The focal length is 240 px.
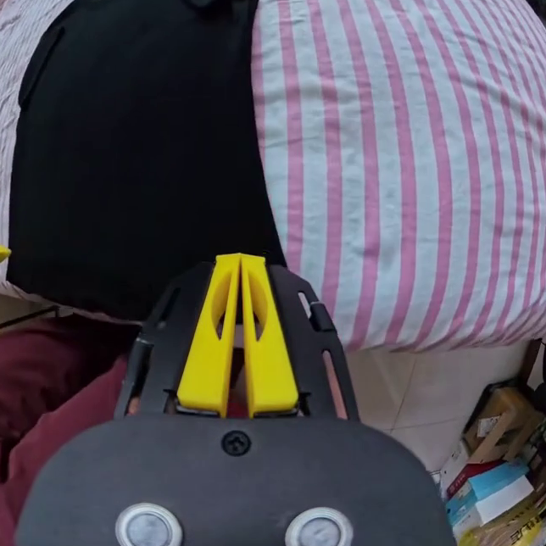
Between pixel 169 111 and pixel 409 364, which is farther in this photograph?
pixel 409 364

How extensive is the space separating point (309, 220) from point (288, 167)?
7.0 centimetres

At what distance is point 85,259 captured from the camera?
0.320 meters

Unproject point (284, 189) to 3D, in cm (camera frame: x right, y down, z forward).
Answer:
(1.5, -10.1, 28.0)

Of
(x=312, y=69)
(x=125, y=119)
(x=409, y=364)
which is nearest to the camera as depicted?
(x=312, y=69)

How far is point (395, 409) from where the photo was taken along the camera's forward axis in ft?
3.731

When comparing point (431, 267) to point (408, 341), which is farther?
point (408, 341)

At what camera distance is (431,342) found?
0.983ft

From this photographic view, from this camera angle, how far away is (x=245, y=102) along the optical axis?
26.1 centimetres

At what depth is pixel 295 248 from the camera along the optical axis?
0.935 ft

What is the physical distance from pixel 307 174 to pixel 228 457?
28.7 cm

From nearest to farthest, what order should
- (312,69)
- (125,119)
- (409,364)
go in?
1. (312,69)
2. (125,119)
3. (409,364)

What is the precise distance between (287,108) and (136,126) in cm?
22.8

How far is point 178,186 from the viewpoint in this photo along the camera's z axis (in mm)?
284

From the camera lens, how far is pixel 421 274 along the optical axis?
26.7cm

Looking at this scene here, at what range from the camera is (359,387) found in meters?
1.133

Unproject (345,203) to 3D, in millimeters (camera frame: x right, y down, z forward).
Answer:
(90, -82, 277)

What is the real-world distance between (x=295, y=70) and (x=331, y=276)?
279 mm

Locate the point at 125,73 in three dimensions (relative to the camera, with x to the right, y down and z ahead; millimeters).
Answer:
(-244, -346, 265)

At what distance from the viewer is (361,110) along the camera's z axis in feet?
0.831

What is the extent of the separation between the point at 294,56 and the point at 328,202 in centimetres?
21.6

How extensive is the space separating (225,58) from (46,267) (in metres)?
0.512

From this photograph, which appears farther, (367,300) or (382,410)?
(382,410)
